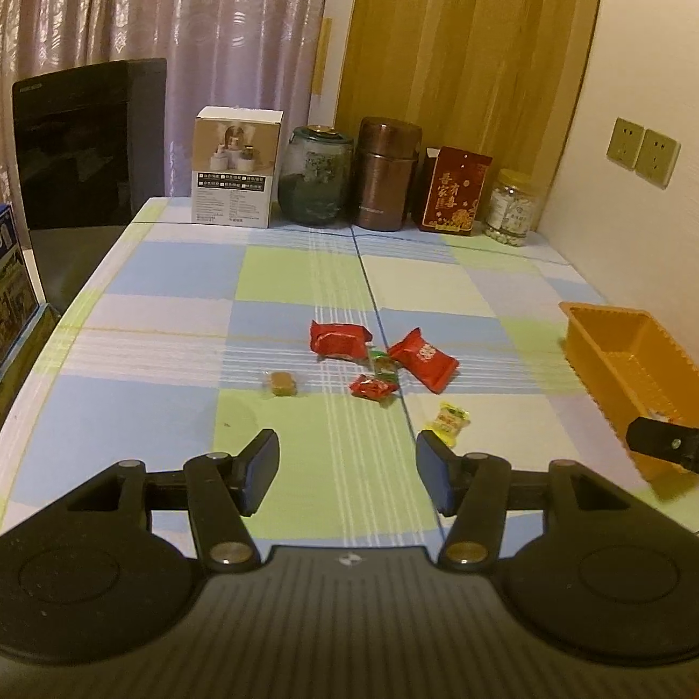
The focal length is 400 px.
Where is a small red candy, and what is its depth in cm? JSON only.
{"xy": [423, 360], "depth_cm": 40.3}
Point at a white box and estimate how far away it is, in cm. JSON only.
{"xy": [235, 144], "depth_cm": 54.1}
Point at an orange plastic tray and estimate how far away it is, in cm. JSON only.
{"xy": [627, 360], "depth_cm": 49.7}
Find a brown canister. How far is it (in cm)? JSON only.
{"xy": [387, 144], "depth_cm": 61.0}
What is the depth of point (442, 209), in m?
0.697
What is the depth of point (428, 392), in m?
0.399
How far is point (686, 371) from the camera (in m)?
0.414
